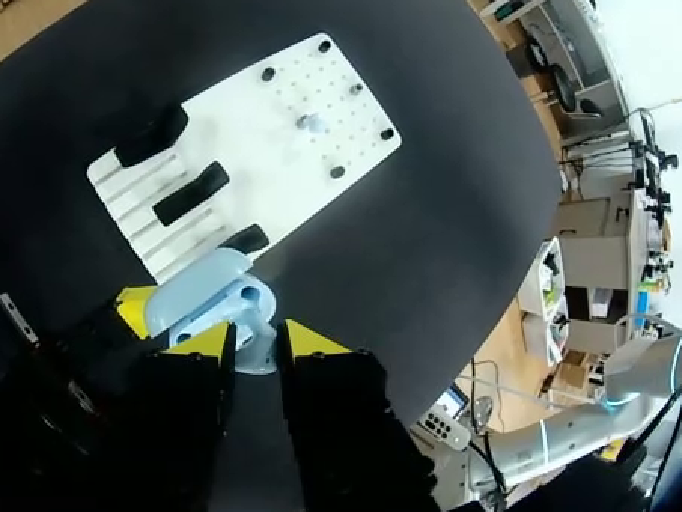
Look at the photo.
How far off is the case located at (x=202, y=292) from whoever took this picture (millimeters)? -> 107 mm
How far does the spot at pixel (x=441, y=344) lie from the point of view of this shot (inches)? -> 16.1 in
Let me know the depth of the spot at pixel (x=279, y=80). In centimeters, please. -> 27.8 cm
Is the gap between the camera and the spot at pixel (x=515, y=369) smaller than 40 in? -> no
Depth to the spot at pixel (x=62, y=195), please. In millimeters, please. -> 198 mm
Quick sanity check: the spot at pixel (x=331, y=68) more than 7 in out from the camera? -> yes
